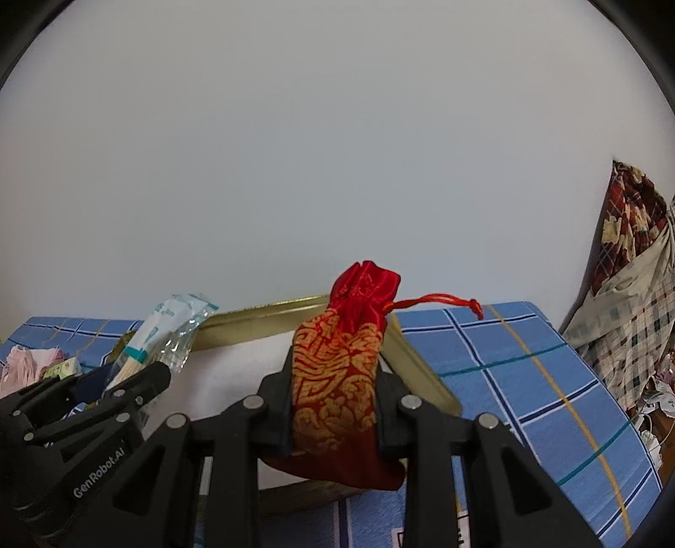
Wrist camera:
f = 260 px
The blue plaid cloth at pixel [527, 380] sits 22.9cm from the camera.
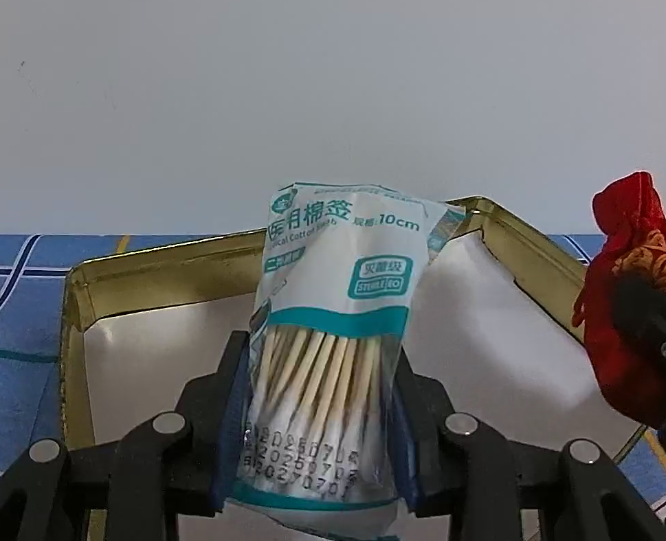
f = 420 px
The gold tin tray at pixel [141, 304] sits 21.5cm from the camera.
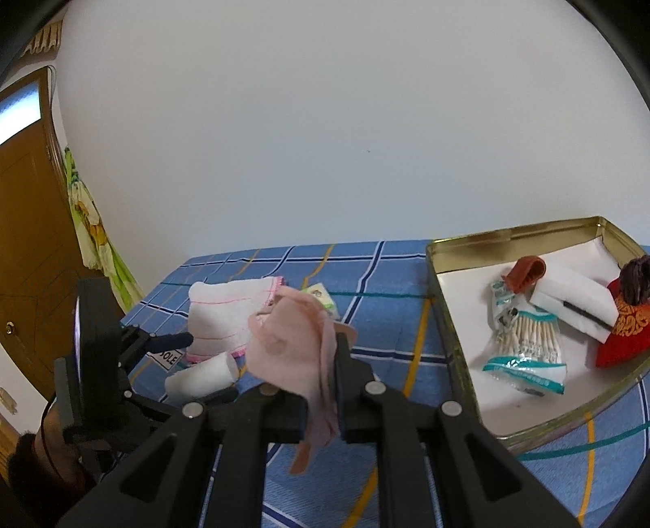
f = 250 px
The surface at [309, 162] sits 37.7cm from the camera.
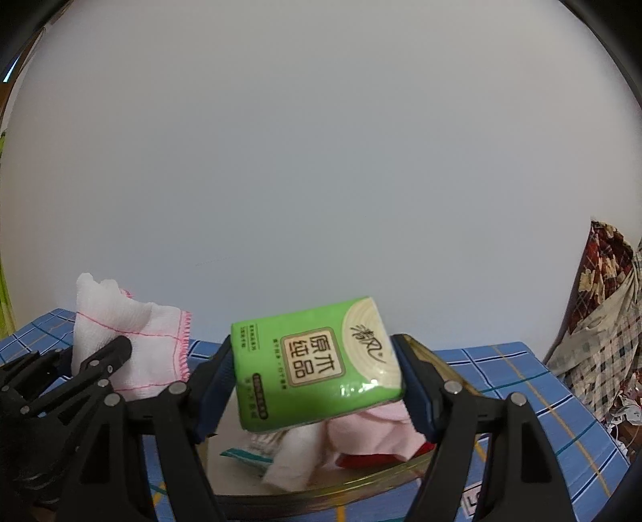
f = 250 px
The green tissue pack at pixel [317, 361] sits 9.0cm from the camera.
